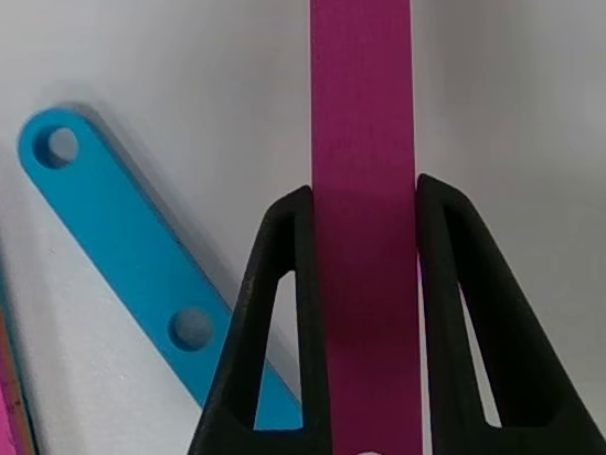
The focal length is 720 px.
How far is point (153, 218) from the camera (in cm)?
15.9
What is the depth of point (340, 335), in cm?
12.5
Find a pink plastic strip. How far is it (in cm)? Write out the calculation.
Position in the image: (364, 145)
Edge pixels: (312, 183), (414, 180)
Apparent span = √((414 − 312)² + (183 − 180)²) = 102 px
Actual span ≈ 1.8 cm
Distance from the camera = focal length × actual span ÷ apparent span = 720 × 1.8 ÷ 102 = 12.7 cm
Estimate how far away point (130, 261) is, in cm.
16.0
